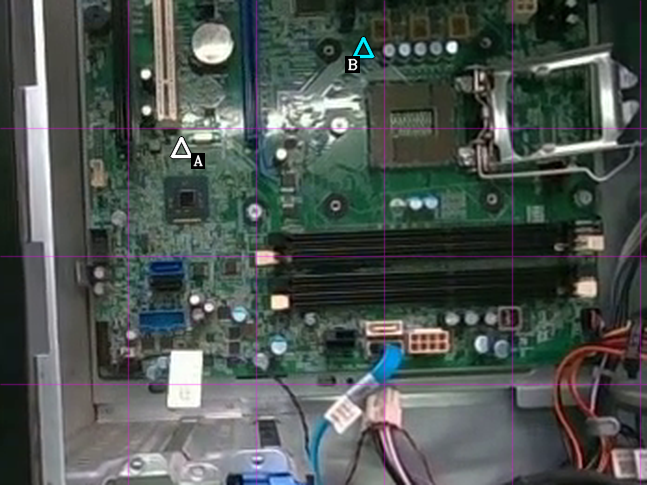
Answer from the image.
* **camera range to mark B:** 37 cm
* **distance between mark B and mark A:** 10 cm
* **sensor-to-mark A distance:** 36 cm
